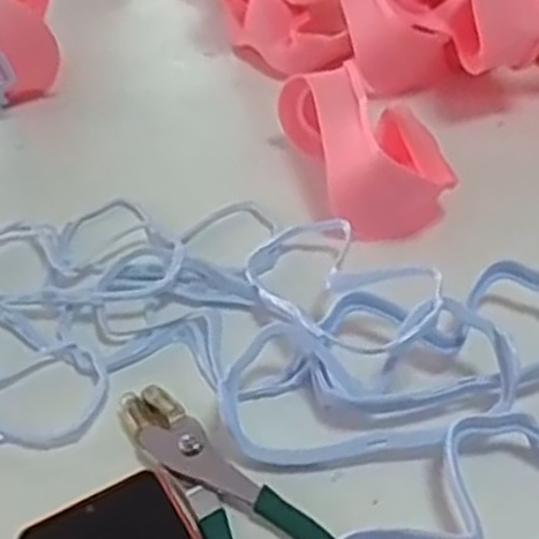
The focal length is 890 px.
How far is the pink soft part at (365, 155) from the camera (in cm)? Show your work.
Edges: (312, 73), (412, 235)
Actual size ≈ 12.4 cm
Size in the image = sqrt((412 - 312)^2 + (235 - 73)^2) = 190 px
Depth = focal length * actual size / size in the image = 890 * 12.4 / 190 = 58.1 cm
